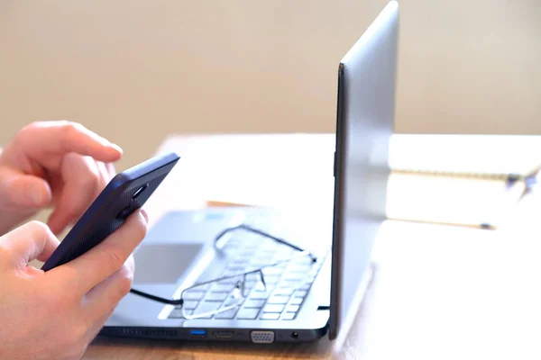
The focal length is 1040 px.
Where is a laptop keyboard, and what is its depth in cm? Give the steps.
Pixel: (257, 298)
Opposite edges: (170, 312), (324, 260)
Apparent span = √((324 − 170)² + (312 − 260)²) = 163 px
Real span ≈ 15.2 cm
Distance = focal length × real span ÷ apparent span = 1040 × 15.2 ÷ 163 = 97.0 cm
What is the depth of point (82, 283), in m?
0.84
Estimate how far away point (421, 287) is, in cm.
98.6
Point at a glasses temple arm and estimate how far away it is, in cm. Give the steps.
Pixel: (265, 236)
Opposite edges: (225, 229), (316, 257)
Apparent span = √((316 − 225)² + (257 − 229)²) = 95 px
Real span ≈ 10.2 cm
Distance = focal length × real span ÷ apparent span = 1040 × 10.2 ÷ 95 = 111.7 cm
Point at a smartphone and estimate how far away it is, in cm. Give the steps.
Pixel: (112, 207)
Opposite edges: (43, 270), (175, 153)
Apparent span = √((175 − 43)² + (270 − 153)²) = 176 px
Real span ≈ 14.3 cm
Distance = focal length × real span ÷ apparent span = 1040 × 14.3 ÷ 176 = 84.5 cm
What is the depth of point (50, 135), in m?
1.06
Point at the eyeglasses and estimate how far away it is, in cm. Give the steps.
Pixel: (242, 282)
Opposite edges: (132, 292), (316, 258)
Apparent span = √((316 − 132)² + (292 − 258)²) = 187 px
Real span ≈ 17.6 cm
Distance = focal length × real span ÷ apparent span = 1040 × 17.6 ÷ 187 = 97.9 cm
